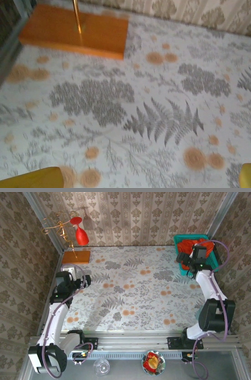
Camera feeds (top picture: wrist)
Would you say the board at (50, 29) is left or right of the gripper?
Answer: Left
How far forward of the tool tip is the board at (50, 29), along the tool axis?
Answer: Approx. 13.4 in
